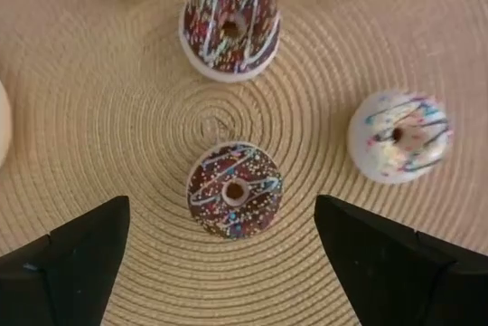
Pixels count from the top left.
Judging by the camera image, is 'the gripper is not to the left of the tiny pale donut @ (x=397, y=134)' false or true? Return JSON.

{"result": "false"}

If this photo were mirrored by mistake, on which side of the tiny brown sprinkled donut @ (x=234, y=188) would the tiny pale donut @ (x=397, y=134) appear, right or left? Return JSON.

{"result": "left"}

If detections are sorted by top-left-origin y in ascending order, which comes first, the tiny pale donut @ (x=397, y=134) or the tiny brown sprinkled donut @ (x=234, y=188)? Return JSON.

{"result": "the tiny pale donut"}

